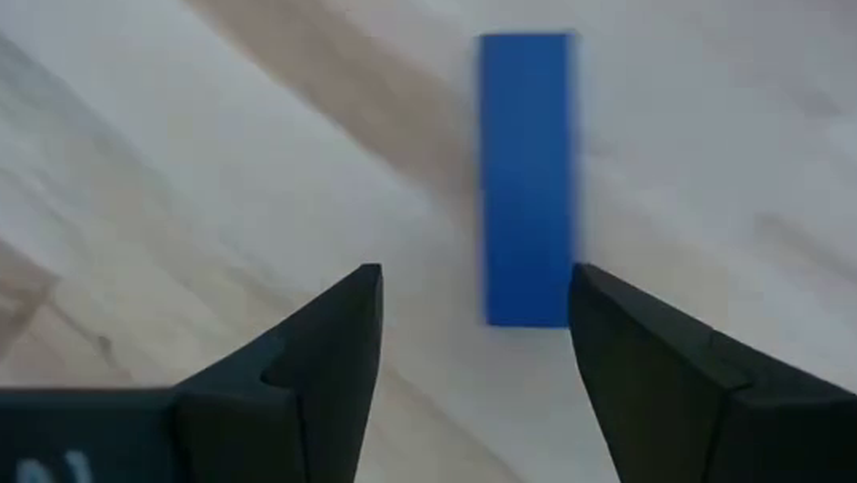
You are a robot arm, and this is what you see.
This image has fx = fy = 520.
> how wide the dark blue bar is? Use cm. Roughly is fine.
2 cm
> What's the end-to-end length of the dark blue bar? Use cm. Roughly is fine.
7 cm
